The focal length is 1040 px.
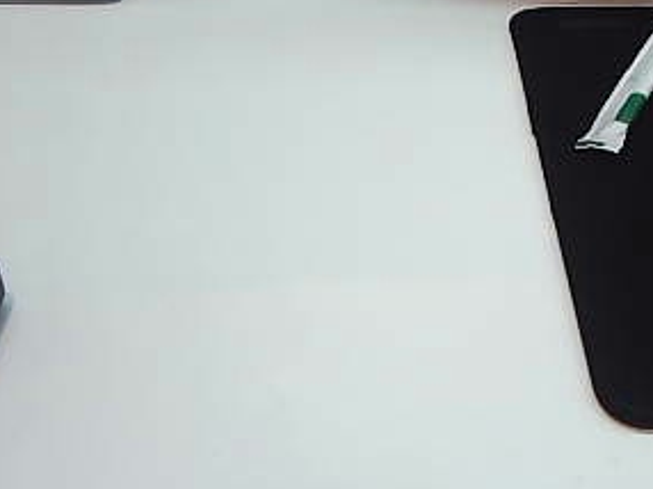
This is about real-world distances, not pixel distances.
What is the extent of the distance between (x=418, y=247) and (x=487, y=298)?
37 millimetres

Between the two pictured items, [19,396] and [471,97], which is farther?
[471,97]

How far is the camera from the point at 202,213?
0.396 m

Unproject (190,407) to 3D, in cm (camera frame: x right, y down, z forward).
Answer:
(-3.8, 4.7, 31.6)

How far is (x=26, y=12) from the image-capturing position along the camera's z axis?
55.4cm

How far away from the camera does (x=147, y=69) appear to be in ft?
1.622

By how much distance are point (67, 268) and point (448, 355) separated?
138mm

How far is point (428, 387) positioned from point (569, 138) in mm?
148

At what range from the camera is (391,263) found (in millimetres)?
362

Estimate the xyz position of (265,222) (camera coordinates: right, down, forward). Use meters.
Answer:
(-0.022, -0.008, 0.387)

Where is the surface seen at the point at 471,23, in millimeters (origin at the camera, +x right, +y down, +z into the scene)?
(72, -111, 515)

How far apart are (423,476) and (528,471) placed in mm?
28

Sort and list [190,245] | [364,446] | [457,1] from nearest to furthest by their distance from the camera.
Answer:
[364,446] → [190,245] → [457,1]

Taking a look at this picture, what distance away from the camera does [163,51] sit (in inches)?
20.05

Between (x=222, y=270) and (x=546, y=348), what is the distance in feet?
0.378

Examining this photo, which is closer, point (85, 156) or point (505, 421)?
point (505, 421)

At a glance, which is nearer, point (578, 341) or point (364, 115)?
point (578, 341)

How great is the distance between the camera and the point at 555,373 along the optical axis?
0.311 meters

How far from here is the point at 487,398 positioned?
30.6cm

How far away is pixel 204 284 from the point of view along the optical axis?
36.2 centimetres

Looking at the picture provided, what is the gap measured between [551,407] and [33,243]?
0.195m

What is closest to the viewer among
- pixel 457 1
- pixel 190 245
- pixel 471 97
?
pixel 190 245

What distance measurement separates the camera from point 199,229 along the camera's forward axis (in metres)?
0.388
